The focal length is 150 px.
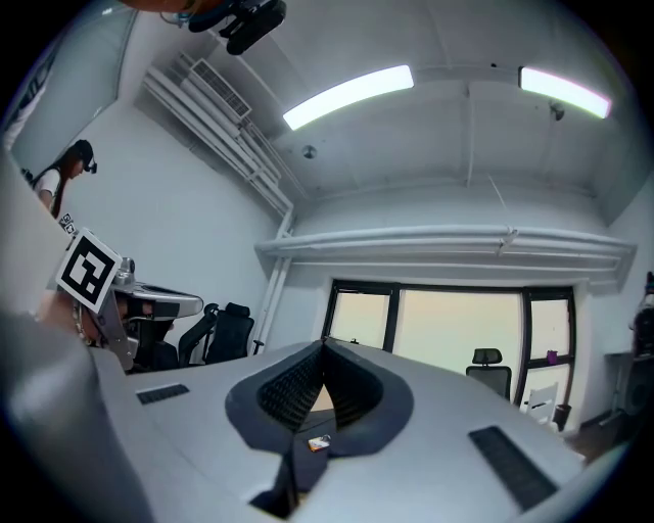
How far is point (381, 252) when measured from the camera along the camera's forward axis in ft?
5.176

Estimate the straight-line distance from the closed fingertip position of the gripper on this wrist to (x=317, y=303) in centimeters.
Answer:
190.4

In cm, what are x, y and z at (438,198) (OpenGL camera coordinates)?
(137.2, 81.2, -153.8)

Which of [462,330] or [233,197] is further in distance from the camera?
[233,197]

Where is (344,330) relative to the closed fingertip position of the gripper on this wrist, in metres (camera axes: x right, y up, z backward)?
(0.266, -0.819, -1.867)

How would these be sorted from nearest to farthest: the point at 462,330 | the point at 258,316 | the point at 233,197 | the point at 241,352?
1. the point at 462,330
2. the point at 241,352
3. the point at 233,197
4. the point at 258,316

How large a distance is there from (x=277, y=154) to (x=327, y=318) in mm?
2397

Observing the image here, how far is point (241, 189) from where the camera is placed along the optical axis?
201.2 centimetres

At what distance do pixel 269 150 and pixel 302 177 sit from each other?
714 mm

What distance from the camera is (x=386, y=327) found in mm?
1686

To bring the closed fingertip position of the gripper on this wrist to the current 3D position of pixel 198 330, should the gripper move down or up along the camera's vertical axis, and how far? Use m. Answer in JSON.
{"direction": "down", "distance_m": 0.542}

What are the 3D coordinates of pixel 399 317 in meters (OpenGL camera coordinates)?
(0.874, -0.615, -1.687)

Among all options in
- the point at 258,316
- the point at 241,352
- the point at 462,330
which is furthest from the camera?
the point at 258,316

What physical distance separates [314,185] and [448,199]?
200.6 cm

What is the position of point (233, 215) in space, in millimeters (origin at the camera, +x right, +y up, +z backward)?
(-1303, 718, -1941)

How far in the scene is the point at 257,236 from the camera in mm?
2298

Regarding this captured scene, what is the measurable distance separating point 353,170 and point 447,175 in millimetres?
1295

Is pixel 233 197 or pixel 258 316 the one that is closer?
pixel 233 197

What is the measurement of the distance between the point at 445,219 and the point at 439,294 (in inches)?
34.26

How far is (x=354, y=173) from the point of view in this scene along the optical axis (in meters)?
2.040

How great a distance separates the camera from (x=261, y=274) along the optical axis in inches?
93.19

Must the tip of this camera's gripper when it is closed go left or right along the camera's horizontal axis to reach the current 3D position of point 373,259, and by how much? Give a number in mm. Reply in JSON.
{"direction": "right", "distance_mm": 587}

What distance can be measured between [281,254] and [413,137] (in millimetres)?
2310

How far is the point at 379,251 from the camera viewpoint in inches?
61.65

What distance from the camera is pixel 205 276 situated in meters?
1.640

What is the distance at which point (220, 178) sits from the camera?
171.0 cm
